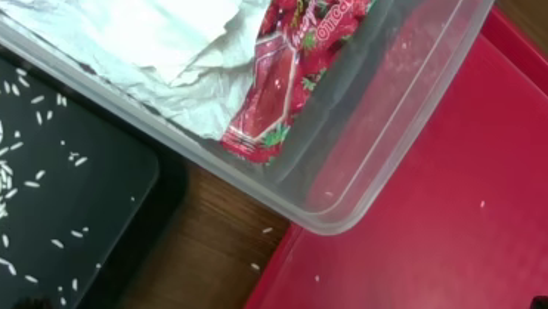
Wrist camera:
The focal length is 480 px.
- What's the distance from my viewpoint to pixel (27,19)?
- approx. 24 cm
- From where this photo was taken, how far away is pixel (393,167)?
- approx. 20 cm
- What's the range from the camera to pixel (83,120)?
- approx. 26 cm
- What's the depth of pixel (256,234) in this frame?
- approx. 30 cm
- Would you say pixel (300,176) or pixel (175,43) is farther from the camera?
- pixel (300,176)
